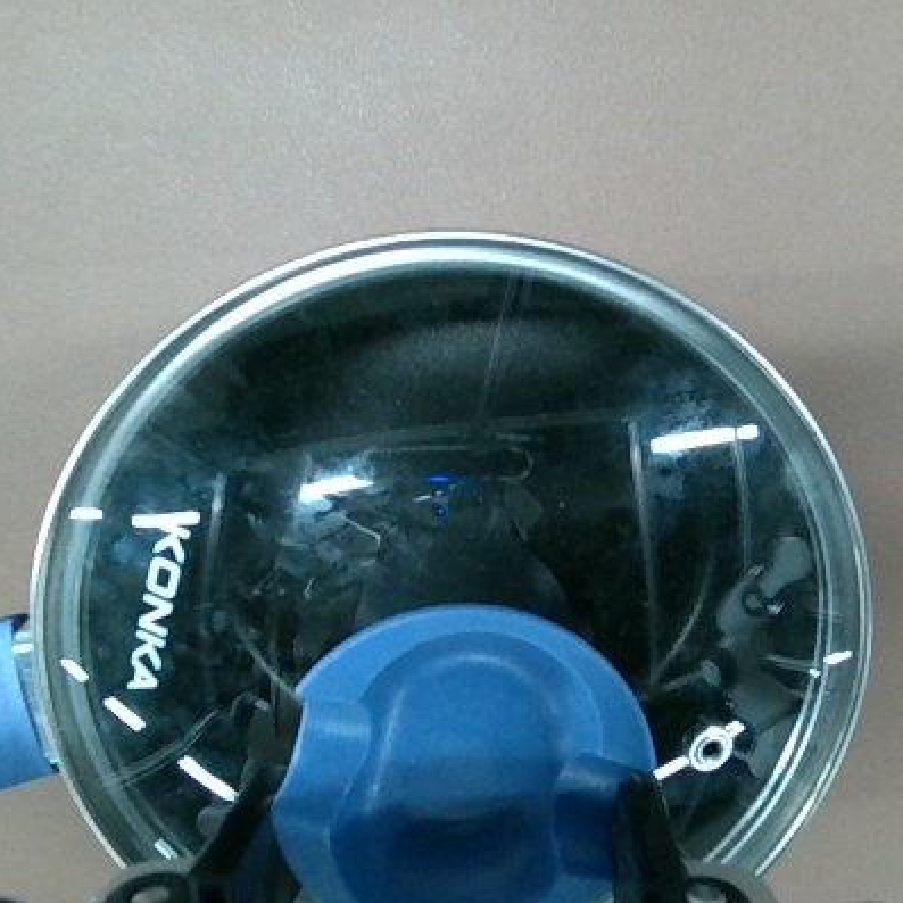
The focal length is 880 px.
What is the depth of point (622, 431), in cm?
17.8
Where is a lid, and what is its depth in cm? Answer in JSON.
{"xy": [403, 424], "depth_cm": 17.3}
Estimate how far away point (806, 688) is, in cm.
18.8
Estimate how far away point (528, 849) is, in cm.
14.8
